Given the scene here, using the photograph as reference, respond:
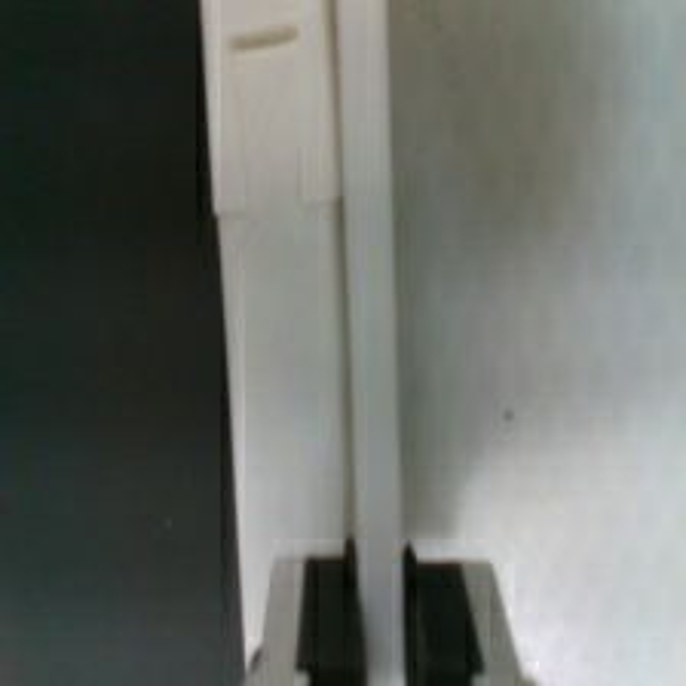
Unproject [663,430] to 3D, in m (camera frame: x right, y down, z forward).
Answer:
(0.068, 0.011, 0.105)

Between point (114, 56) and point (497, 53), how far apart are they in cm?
8.8

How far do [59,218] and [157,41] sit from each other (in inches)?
1.46

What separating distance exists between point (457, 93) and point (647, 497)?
2.58 inches

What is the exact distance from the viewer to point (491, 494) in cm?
8.5

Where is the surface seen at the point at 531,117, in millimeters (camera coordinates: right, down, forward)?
(39, -26, 102)

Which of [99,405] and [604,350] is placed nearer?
[604,350]

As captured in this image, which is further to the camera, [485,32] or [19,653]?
[19,653]

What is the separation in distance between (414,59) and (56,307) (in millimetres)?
97

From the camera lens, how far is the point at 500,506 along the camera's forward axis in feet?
0.278

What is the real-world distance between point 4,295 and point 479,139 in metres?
0.122

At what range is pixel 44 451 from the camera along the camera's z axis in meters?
0.131

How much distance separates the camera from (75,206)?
12.2 centimetres

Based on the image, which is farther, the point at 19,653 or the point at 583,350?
the point at 19,653

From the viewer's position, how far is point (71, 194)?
0.398 ft

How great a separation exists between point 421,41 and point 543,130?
28 millimetres

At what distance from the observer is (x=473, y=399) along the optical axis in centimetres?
8.4

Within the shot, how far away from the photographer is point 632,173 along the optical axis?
10.1 centimetres

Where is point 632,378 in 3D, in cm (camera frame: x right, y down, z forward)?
(6.1, 0.5, 10.5)

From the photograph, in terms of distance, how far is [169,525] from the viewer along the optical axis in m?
0.127

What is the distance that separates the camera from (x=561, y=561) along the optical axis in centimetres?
9.4
